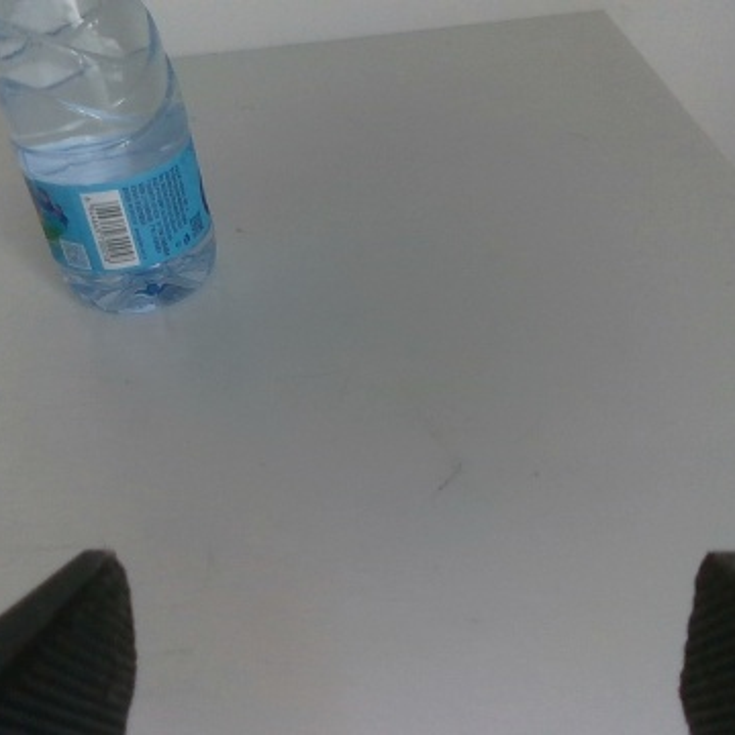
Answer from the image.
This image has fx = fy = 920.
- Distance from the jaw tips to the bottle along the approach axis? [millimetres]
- 240 mm more.
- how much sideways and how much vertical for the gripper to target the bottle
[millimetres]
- Shift 104 mm to the left and 49 mm up.
